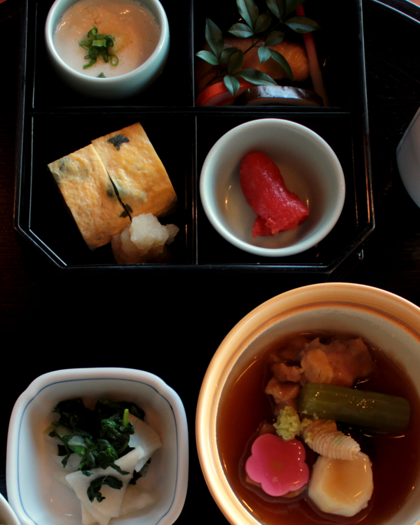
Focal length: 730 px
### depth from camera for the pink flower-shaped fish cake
The z-distance from the camera to the pink flower-shaped fish cake is 13.4 inches.

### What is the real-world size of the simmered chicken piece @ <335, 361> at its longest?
Physically, the simmered chicken piece @ <335, 361> is about 1.4 inches in length.

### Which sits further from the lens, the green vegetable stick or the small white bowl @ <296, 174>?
Checking the small white bowl @ <296, 174> against the green vegetable stick, the farther from the camera turns out to be the small white bowl.

